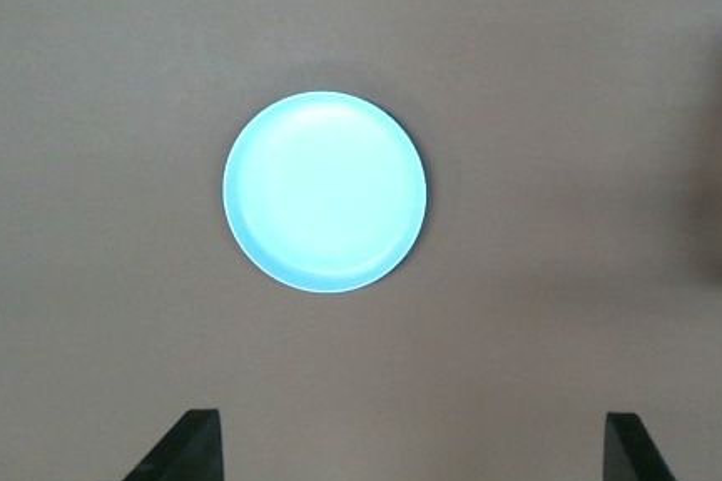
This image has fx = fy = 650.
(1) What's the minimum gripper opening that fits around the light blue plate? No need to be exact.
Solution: 18 cm.
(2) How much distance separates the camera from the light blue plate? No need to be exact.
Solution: 60 cm.
